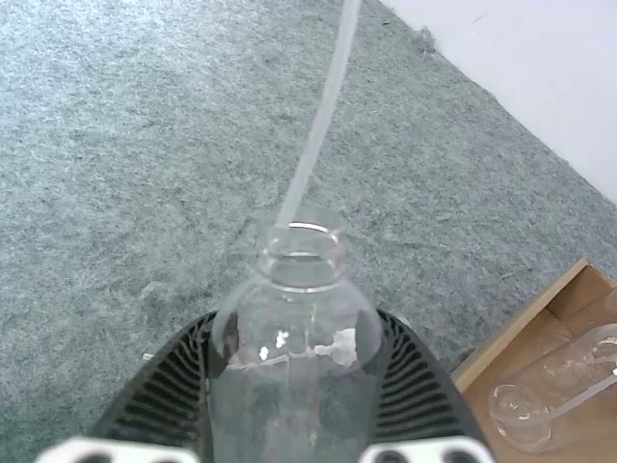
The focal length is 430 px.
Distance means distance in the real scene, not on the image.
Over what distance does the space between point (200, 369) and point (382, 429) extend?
4.3cm

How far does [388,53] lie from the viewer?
1.380 feet

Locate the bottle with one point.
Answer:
(300,300)

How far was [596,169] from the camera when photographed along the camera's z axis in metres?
0.393

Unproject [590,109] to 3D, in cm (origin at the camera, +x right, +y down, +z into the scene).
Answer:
(23.8, -10.7, 37.9)

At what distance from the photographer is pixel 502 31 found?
1.351 feet

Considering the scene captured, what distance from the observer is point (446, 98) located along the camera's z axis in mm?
399

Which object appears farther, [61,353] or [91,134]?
[91,134]

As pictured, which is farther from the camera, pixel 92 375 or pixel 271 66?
pixel 271 66

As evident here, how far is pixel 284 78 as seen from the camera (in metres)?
0.361

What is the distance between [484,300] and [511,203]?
0.313 ft

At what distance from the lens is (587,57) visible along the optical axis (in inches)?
14.57

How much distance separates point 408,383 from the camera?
95 millimetres

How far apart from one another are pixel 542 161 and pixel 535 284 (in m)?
0.127

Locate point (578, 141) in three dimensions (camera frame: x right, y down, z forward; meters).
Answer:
(0.236, -0.082, 0.392)

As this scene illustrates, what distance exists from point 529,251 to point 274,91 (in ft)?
0.764

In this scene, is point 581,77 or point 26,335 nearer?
point 26,335

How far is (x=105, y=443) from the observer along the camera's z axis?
73 mm
